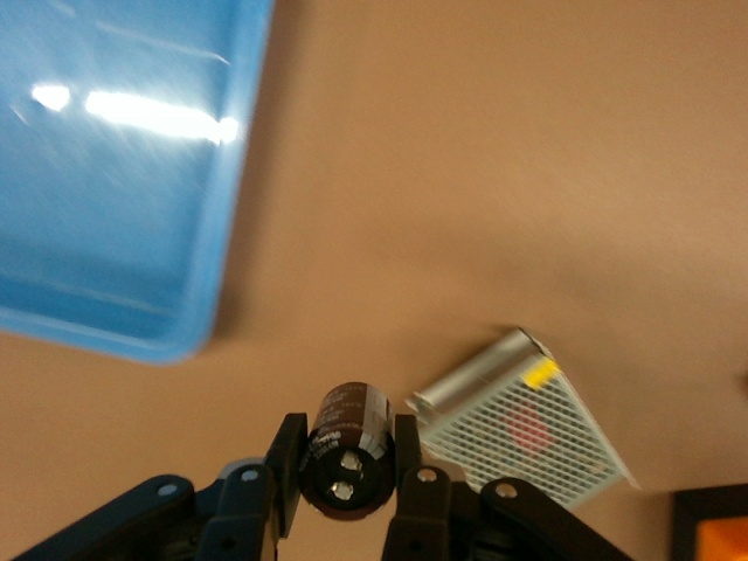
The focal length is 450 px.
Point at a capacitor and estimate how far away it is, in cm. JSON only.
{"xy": [348, 456], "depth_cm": 13.4}
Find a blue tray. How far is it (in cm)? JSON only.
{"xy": [129, 96], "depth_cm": 27.4}
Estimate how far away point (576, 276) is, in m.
0.308
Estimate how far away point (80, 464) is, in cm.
32.8
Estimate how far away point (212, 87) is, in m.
0.274
